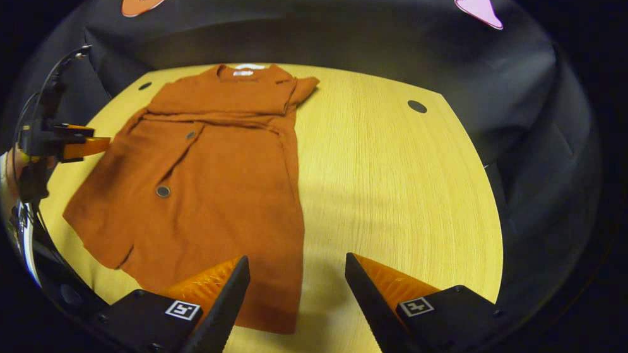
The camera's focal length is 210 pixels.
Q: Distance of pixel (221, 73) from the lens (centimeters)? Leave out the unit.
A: 45.9
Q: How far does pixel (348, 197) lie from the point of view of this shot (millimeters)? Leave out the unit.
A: 276
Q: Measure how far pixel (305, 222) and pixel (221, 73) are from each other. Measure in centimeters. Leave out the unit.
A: 50.8
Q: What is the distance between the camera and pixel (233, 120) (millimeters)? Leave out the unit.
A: 321
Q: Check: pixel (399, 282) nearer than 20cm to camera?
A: Yes
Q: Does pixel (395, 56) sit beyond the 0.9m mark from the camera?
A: No
